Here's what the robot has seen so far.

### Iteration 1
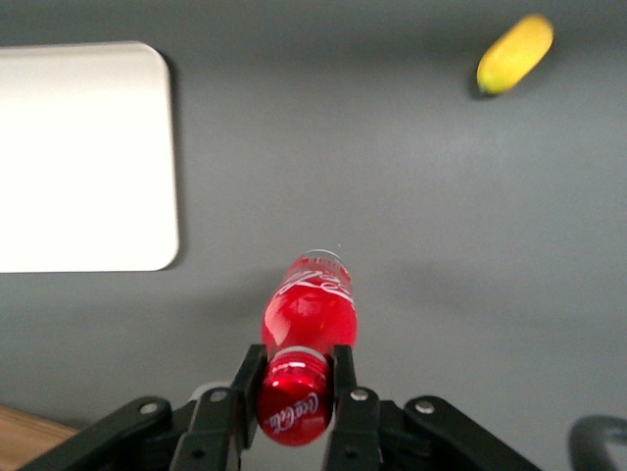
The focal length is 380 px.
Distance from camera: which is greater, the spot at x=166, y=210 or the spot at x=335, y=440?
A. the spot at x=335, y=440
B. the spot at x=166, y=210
B. the spot at x=166, y=210


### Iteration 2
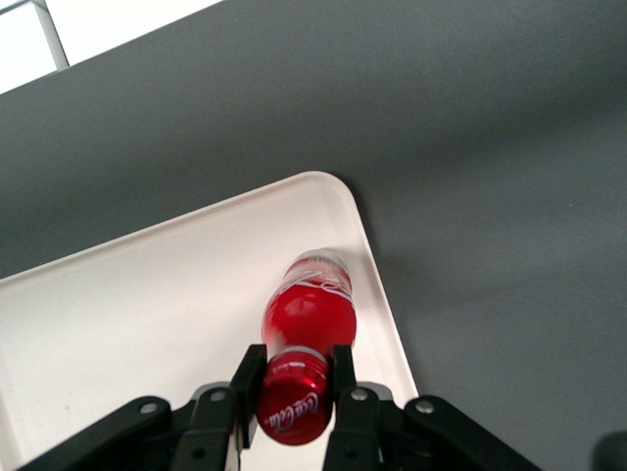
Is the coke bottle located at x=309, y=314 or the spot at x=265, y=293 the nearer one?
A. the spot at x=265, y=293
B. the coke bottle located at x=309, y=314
B. the coke bottle located at x=309, y=314

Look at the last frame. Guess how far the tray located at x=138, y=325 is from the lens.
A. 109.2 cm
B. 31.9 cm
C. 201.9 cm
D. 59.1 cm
B. 31.9 cm

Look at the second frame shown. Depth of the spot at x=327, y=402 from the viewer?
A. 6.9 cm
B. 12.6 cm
B. 12.6 cm

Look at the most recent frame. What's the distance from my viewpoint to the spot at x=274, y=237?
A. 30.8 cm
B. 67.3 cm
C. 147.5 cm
A. 30.8 cm

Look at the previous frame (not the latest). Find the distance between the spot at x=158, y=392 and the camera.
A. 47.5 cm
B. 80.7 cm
A. 47.5 cm

